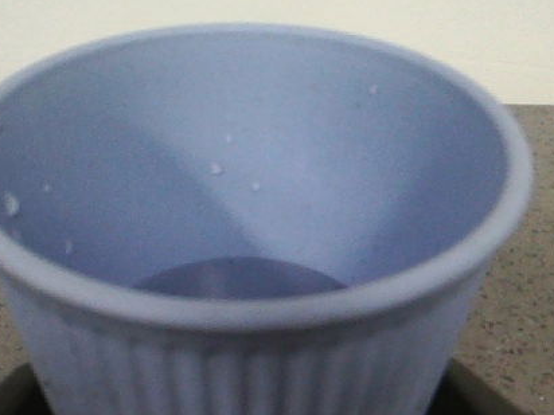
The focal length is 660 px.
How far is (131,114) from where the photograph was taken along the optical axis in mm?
133

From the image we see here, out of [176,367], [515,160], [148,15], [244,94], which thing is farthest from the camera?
[148,15]

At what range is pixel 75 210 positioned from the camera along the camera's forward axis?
0.12 metres

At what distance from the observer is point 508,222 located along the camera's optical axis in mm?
86

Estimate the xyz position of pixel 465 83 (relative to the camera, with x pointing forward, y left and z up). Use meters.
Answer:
(0.118, -0.033, 0.022)

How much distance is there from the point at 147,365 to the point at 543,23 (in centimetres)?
32.0

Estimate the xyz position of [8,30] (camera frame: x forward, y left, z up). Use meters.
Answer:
(0.344, 0.141, 0.093)

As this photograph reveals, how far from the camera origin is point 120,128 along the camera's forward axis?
13.1cm

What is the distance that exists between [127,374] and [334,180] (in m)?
0.08

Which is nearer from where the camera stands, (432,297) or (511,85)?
(432,297)

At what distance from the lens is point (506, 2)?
1.102 ft

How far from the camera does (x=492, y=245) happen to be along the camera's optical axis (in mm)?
82

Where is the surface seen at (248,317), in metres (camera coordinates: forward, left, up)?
(0.069, 0.003, -0.012)

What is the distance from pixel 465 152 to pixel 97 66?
69 mm

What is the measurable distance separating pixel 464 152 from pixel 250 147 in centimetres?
5.3

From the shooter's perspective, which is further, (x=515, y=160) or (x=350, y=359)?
(x=515, y=160)

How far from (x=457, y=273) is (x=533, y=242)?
205 mm

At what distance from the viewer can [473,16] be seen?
341 mm

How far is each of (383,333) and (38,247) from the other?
0.07 meters

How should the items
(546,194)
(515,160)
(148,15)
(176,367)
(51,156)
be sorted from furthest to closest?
(148,15), (546,194), (51,156), (515,160), (176,367)

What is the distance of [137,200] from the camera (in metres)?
0.14

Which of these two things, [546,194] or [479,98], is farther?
[546,194]

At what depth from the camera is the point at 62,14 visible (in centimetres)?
34.0
